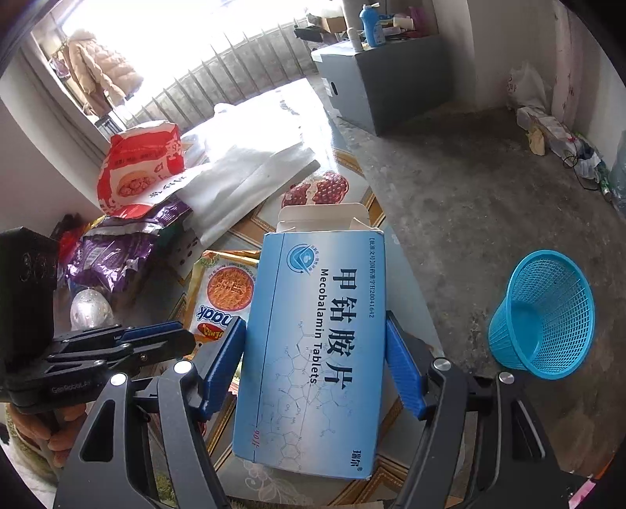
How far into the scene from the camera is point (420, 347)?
88 mm

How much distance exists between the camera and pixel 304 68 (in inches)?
69.59

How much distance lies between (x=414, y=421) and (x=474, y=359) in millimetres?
527

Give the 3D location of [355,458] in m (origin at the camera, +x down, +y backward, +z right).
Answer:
(0.087, -0.077, 0.020)

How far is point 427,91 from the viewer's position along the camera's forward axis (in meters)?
0.864

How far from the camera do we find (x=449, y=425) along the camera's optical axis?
4.7 centimetres

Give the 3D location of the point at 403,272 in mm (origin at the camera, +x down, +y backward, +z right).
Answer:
(9, -152, 62)

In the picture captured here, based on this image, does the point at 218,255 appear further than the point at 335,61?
No

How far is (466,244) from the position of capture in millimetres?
609

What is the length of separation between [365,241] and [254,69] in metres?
2.419

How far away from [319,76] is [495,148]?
1.627 m

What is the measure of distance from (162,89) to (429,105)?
2302 mm

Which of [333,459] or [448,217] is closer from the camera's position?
[333,459]

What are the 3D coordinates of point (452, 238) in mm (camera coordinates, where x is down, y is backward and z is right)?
(-62, -636, 428)

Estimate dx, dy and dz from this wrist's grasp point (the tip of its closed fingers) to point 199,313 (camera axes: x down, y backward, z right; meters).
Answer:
(0.005, -0.037, -0.085)

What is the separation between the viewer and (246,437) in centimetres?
9.1

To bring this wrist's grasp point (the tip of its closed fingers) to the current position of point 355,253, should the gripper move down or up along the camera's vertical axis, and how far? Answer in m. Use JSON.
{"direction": "up", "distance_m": 0.040}

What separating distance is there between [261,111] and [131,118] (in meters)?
2.512

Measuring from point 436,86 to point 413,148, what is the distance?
1.504 feet

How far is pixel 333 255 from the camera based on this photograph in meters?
0.125

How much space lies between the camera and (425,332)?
128 millimetres

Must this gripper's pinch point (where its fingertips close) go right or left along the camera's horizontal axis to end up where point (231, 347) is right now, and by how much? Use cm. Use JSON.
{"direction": "left", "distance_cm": 3.6}

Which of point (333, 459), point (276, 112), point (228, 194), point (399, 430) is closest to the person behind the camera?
point (333, 459)

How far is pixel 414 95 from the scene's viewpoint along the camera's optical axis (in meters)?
0.862

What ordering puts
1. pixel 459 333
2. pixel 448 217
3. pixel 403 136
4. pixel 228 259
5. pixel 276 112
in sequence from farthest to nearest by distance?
1. pixel 403 136
2. pixel 448 217
3. pixel 459 333
4. pixel 276 112
5. pixel 228 259

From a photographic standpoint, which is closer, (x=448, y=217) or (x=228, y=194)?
(x=228, y=194)

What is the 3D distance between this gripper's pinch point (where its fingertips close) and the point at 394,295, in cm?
5.7
